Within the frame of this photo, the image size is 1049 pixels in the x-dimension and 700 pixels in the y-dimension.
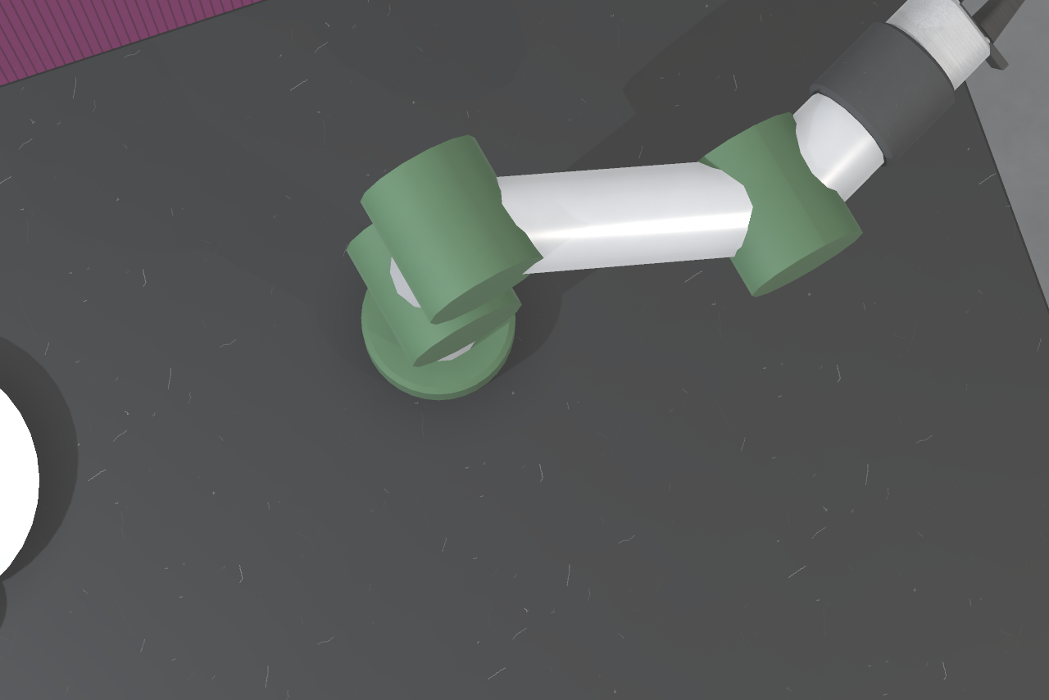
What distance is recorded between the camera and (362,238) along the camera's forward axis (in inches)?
93.99

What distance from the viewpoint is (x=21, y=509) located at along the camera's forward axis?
8.362 ft

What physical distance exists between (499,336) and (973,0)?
1103mm

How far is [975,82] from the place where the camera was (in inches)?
137.94

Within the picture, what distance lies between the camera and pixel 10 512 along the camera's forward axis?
255.6cm

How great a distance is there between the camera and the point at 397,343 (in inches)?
100.69

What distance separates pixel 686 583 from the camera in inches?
101.05

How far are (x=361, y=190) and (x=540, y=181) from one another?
0.34 m

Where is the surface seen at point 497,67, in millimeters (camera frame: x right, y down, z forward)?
(-19, -200, 2626)

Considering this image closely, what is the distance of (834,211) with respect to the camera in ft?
7.62

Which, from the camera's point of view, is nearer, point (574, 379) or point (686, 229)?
point (686, 229)

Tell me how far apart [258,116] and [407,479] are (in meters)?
0.28

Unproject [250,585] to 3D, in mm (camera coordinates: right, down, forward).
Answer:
(-190, 163, 2565)

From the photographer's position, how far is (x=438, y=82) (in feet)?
8.61

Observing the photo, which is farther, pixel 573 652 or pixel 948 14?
pixel 573 652

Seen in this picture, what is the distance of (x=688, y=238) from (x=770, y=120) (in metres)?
0.09

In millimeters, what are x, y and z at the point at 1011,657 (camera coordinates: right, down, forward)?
(336, 212, 2559)

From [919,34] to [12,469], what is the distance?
70.0cm

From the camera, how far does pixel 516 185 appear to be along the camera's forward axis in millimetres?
2286

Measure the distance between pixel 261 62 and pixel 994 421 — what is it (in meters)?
0.57
